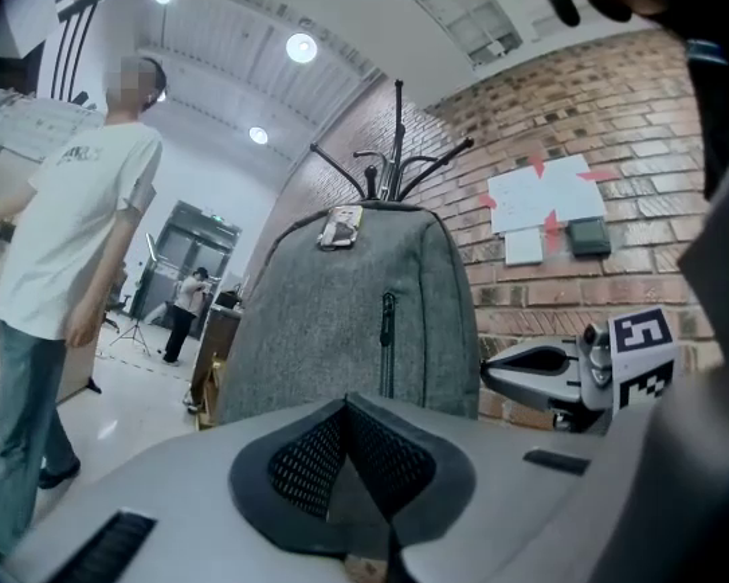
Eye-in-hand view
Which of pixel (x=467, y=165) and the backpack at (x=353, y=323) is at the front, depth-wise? backpack at (x=353, y=323)
